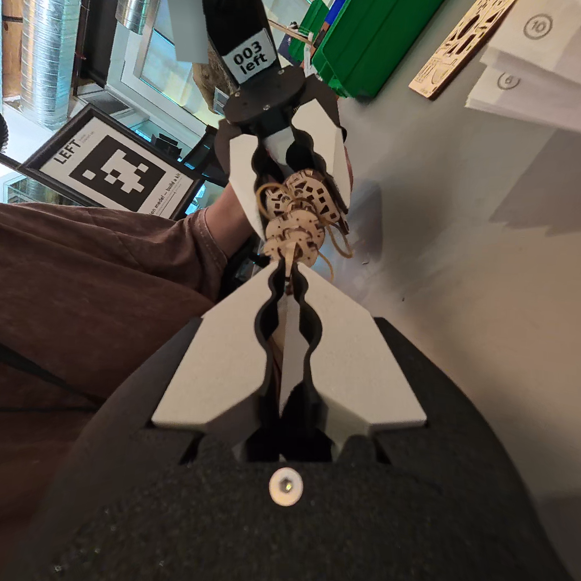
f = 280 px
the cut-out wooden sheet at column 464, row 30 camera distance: 275mm
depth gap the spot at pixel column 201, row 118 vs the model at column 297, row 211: 4760mm
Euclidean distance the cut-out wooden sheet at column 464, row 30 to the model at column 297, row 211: 290mm
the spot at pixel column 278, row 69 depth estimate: 240mm
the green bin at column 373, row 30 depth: 385mm
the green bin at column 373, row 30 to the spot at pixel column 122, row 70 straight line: 5681mm
